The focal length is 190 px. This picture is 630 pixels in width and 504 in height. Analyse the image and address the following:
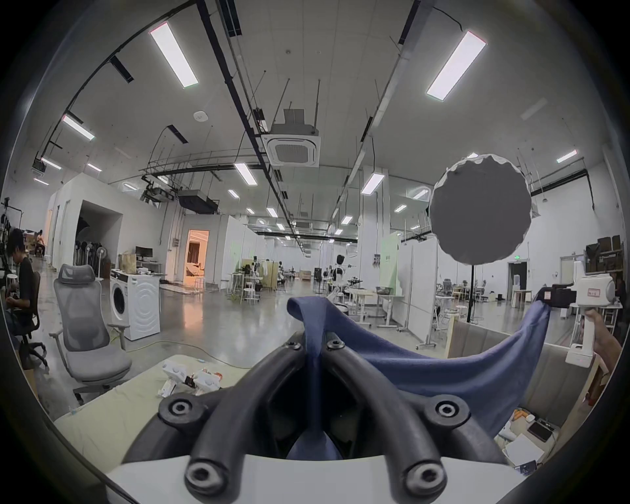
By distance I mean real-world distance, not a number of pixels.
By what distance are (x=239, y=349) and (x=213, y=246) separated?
540.4 cm

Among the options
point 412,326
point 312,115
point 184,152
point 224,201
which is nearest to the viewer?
point 412,326

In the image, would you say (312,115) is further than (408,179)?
No

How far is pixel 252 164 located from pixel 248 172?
0.319 meters

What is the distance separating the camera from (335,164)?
6.431 meters

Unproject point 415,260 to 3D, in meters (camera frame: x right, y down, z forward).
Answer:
(1.964, 0.154, 3.299)

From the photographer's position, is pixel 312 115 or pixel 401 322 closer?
pixel 401 322

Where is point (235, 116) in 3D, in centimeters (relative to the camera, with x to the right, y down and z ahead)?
(-224.4, -381.2, 397.3)

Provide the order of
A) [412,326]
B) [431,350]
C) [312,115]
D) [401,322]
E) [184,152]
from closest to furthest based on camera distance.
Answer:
[431,350], [412,326], [401,322], [312,115], [184,152]

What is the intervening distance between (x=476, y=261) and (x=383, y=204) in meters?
5.694

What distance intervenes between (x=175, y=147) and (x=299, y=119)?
15.905ft

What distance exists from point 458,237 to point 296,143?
2874 millimetres

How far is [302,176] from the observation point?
713.7 centimetres

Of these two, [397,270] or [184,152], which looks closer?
[397,270]

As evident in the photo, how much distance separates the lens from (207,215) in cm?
663.0

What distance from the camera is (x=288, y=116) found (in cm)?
417.7

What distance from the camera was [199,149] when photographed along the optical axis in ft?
16.973

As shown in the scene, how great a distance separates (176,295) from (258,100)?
5819mm

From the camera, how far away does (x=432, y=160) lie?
4.962 metres

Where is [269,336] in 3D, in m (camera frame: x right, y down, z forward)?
(-0.782, 1.430, 2.913)

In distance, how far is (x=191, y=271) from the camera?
6.266m

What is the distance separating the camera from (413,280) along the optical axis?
329.7cm

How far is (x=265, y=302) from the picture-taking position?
5620 mm
